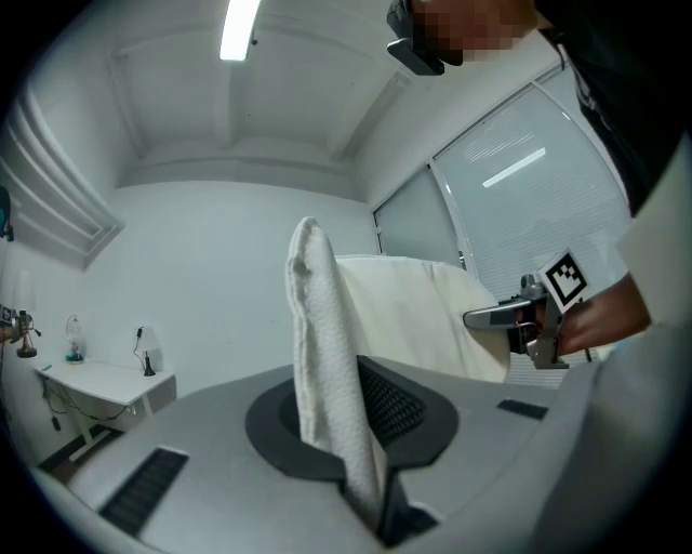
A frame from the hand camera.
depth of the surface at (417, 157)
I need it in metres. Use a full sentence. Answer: The camera is separated from the surface at (417, 157) by 1.41 meters.
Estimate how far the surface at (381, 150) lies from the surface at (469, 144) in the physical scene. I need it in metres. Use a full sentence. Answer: Between the surface at (469, 144) and the surface at (381, 150), the distance is 1.26 meters.
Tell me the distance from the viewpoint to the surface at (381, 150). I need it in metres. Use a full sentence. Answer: The distance from the camera to the surface at (381, 150) comes out to 1.89 meters.
